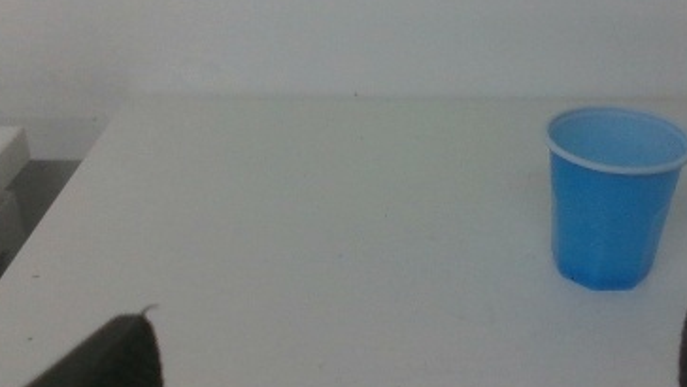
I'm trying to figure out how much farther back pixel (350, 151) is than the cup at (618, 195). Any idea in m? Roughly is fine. Estimated 0.18m.
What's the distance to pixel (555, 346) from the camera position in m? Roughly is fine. Somewhere near 0.39m.
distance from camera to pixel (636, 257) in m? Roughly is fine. It's roughly 0.41m from the lens.
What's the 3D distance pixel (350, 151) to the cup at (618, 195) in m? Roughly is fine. approx 0.22m
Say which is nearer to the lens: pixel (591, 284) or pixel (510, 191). I'd say pixel (591, 284).
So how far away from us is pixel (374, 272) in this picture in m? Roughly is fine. The camera is 0.44m from pixel (374, 272).
